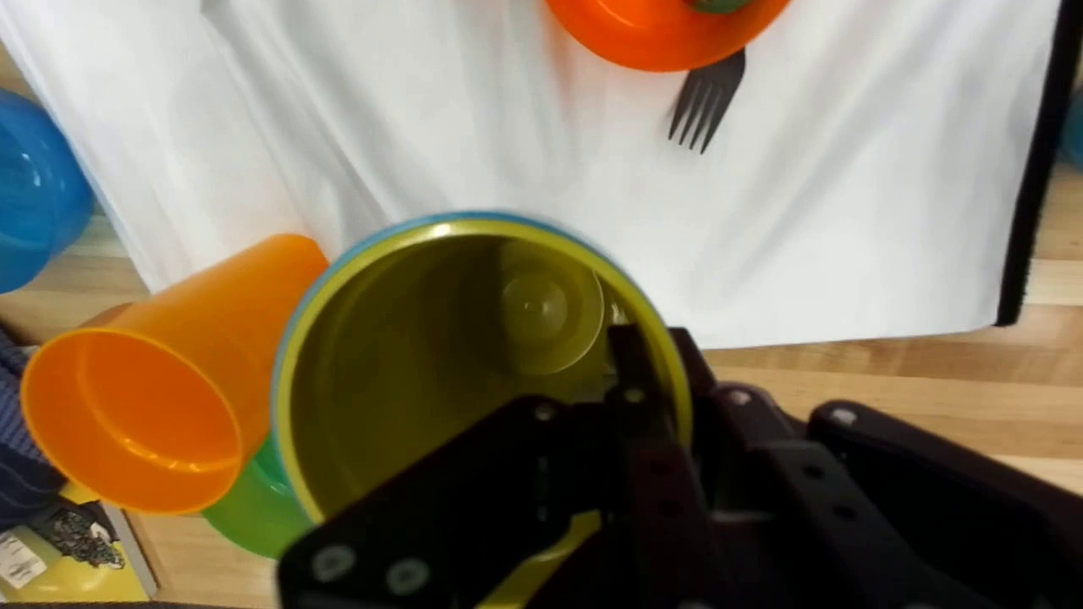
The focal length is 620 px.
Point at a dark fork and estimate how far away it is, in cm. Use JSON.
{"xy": [709, 96], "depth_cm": 31.5}
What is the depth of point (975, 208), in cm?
32.8
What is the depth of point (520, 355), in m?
0.25
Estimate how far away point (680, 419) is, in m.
0.13
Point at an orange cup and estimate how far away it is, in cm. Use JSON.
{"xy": [169, 381], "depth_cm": 28.7}
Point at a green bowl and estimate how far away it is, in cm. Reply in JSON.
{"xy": [257, 507], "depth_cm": 42.4}
